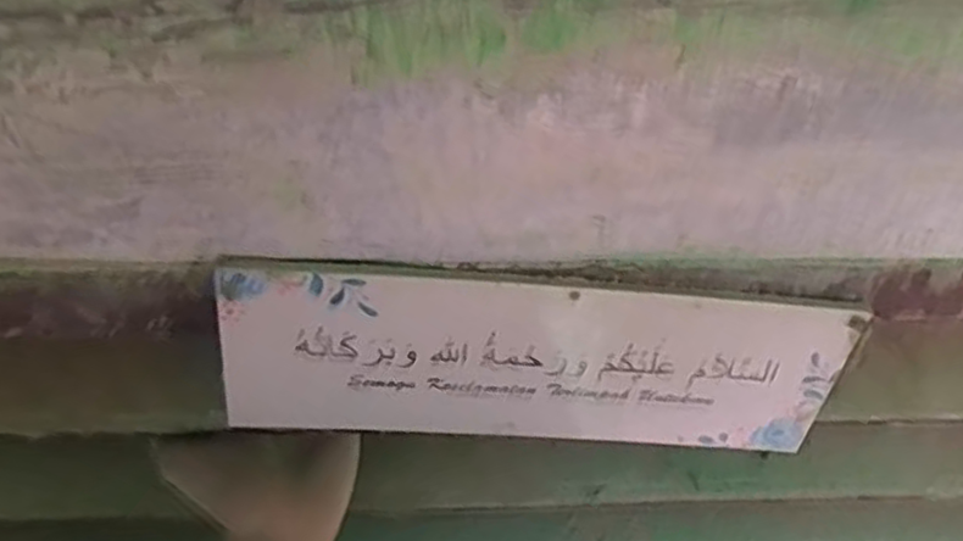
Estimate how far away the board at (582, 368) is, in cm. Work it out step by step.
Edge pixels: (221, 336), (845, 364)
Real size: about 30.4 cm
Apparent size = sqrt((845 - 221)^2 + (364 - 336)^2) = 625 px
Focal length: about 820 px
Depth = focal length * real size / apparent size = 820 * 30.4 / 625 = 39.9 cm
